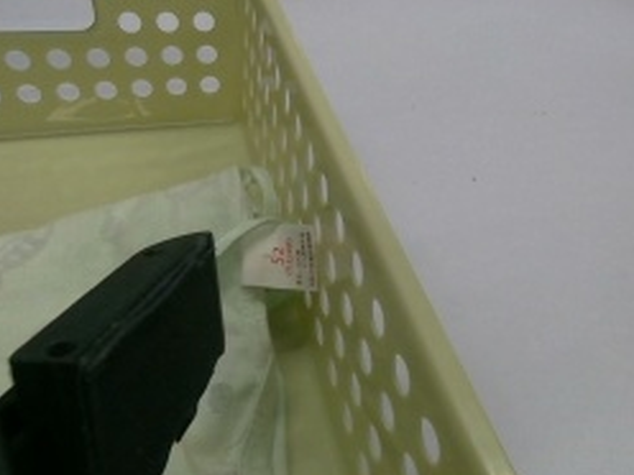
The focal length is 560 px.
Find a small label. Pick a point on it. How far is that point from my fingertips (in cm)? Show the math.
Where the fingertips would meet: pixel (449, 258), depth ≈ 11.4 cm
Small label: pixel (279, 251), depth ≈ 17.6 cm
Forward = object depth - fingertip depth = 17.6 - 11.4 = 6.2 cm
Right of the fingertips ≈ -4.8 cm
Down from the fingertips ≈ 0.2 cm
Distance = √(forward² + right² + down²) = √(6.2² + (-4.8)² + 0.2²) = 7.8 cm
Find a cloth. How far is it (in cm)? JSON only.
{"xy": [8, 279], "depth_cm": 16.9}
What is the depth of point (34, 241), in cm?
17.8
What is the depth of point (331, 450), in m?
0.17
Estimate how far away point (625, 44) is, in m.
0.43
